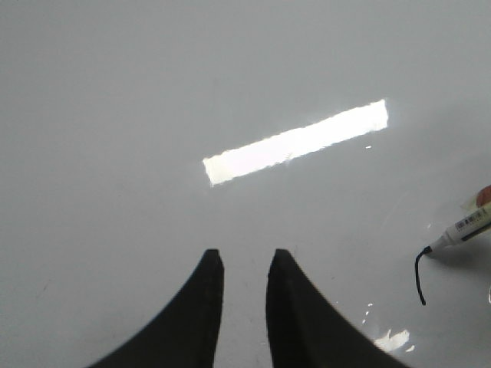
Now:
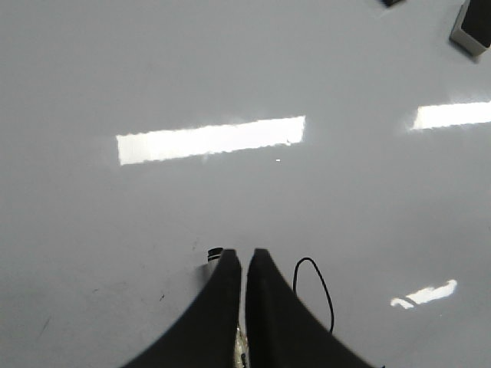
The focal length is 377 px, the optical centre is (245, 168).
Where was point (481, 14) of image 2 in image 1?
out of view
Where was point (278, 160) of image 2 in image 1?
[368, 148]
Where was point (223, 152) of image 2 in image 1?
[309, 152]
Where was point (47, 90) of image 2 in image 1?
[130, 128]
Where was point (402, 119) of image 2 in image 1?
out of view
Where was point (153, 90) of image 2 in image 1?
[224, 106]
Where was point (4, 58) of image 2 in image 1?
[89, 107]
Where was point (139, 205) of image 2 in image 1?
[231, 223]
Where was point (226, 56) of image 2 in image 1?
[291, 55]
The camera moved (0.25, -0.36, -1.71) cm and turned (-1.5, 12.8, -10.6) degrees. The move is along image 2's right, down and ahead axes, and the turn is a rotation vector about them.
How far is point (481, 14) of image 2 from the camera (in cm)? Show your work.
In image 1: out of view, so can't triangulate
Estimated depth: about 55.1 cm
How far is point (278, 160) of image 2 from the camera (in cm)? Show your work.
In image 1: (368, 148)
Lens distortion: small
With the camera's turn undone = (368, 148) rotated by (1.5, -12.8, 10.6) degrees = (283, 154)
Disparity in y = 154 - 160 = -6 px, too small to triangulate
Estimated depth: about 37.5 cm
